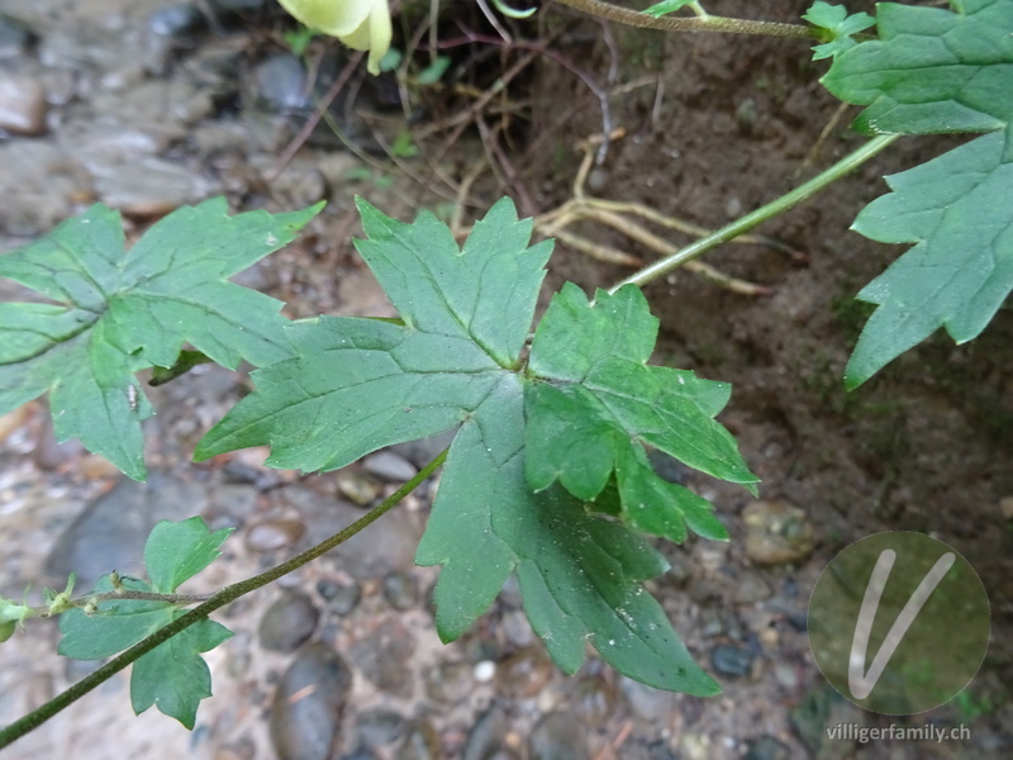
If I'm looking through this camera, how far away is the pebble at pixel (120, 528), in inches?
11.2 inches
quick q: the plant stem at pixel (759, 213) farther from cam than point (605, 399)? Write 1 for yes and 0 for no.
1
Estimate the camera's range to point (375, 360). Report lengths in inches.
6.4 inches
